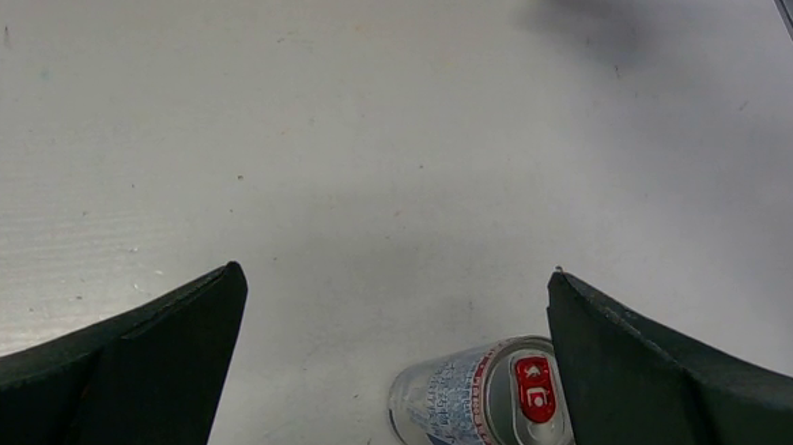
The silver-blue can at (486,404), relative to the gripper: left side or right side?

right

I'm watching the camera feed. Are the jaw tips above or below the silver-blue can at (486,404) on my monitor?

above

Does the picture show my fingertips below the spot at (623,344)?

no

